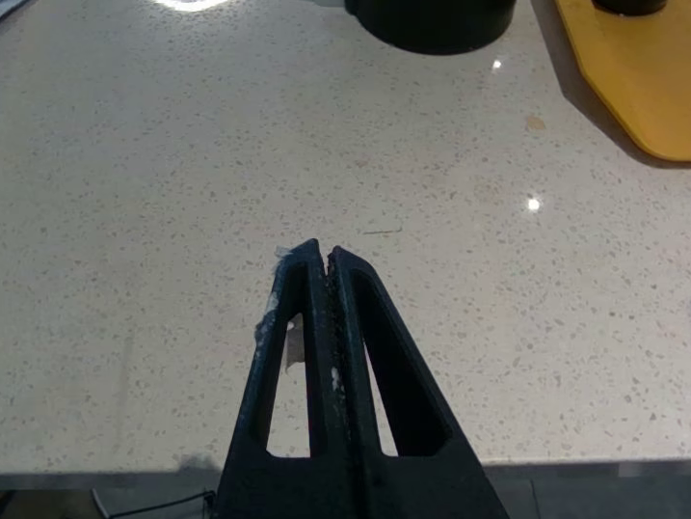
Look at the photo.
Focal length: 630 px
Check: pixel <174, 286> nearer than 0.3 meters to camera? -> no
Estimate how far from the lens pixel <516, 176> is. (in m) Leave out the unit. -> 0.453
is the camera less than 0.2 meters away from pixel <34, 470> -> no
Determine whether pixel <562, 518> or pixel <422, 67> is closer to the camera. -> pixel <422, 67>
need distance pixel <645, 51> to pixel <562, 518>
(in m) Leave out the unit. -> 0.893
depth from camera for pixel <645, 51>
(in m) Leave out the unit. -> 0.533
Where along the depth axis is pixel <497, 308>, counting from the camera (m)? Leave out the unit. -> 0.392
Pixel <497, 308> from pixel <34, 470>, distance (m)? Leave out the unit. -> 0.280
